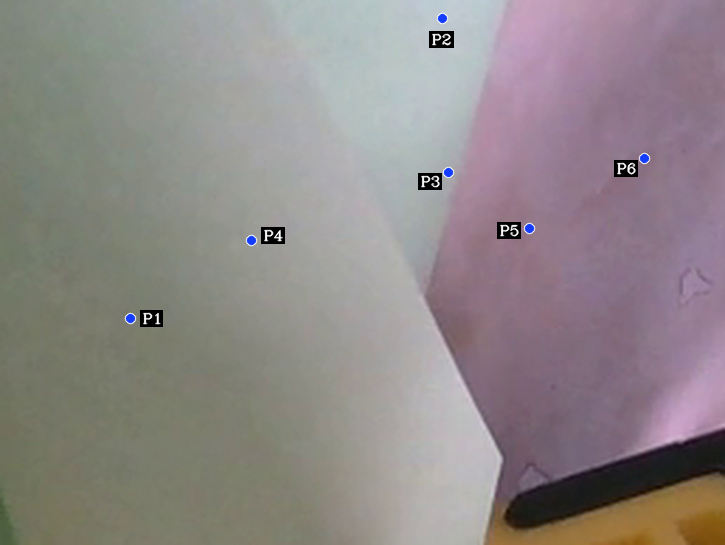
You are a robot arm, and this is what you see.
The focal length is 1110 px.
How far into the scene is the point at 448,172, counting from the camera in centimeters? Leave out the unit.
12.4
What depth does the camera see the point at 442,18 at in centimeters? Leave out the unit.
11.4
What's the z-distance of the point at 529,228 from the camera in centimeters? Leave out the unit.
14.5
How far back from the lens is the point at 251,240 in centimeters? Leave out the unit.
7.4
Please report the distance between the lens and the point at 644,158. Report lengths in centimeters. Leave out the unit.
16.8
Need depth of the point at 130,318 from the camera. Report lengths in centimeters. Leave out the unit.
7.0
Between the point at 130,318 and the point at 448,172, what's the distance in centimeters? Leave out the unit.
6.0
